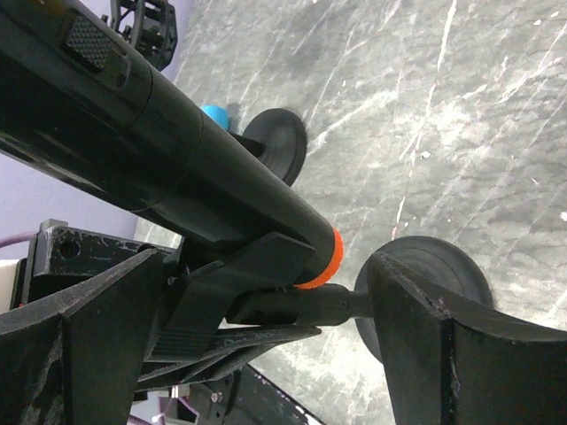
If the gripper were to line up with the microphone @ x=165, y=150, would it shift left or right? Should be left.
